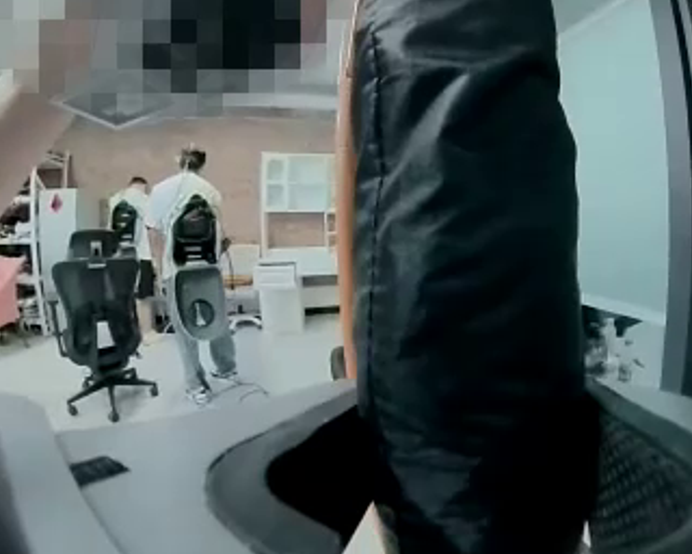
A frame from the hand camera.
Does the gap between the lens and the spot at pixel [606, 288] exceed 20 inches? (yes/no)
yes
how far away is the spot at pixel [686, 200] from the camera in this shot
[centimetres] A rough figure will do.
Approximately 51 centimetres.
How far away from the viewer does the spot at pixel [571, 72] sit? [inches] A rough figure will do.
It's roughly 39 inches from the lens.
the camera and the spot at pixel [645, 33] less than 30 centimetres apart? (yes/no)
no
